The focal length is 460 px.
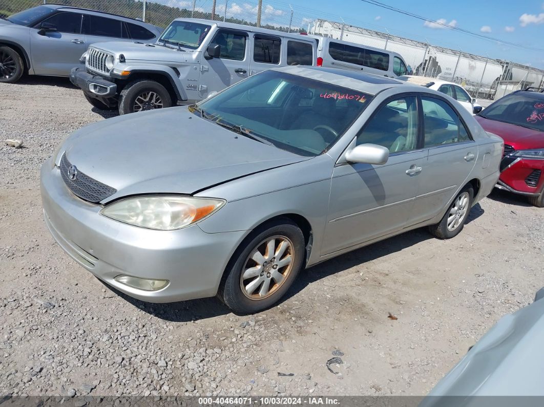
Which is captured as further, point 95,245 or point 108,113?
point 108,113

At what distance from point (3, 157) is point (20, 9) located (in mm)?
12162

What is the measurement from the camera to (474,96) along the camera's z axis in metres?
32.1

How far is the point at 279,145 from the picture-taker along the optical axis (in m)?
3.61

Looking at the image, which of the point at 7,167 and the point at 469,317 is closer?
the point at 469,317

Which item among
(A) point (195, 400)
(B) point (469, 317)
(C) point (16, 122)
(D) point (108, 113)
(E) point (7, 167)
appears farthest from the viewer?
(D) point (108, 113)

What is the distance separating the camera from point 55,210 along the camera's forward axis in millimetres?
3143

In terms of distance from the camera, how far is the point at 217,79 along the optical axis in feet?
28.0

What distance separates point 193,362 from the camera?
113 inches

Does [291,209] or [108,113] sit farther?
[108,113]

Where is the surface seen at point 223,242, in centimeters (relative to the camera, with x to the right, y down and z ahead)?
(-30, 24, 288)

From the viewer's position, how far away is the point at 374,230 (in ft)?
13.4

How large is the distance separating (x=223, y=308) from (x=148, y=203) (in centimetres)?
107

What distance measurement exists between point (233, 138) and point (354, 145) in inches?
37.4

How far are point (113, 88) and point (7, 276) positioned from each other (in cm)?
482

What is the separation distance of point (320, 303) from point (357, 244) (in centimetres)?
65

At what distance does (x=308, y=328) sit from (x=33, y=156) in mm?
4363

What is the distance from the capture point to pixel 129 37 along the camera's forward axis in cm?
1125

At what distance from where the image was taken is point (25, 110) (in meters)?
8.07

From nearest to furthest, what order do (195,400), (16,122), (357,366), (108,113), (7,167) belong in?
(195,400)
(357,366)
(7,167)
(16,122)
(108,113)

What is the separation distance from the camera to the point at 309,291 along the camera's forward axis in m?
3.86

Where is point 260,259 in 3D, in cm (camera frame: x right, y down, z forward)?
(-8, 39, 322)

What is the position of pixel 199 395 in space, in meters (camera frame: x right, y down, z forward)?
(-0.41, 1.09, 2.64)
